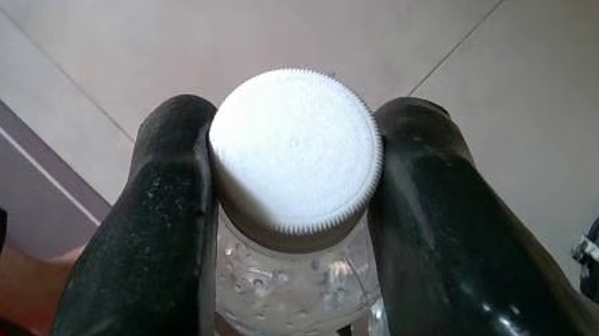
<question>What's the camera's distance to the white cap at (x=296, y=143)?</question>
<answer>82 millimetres</answer>
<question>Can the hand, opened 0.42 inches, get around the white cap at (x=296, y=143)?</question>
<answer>no</answer>
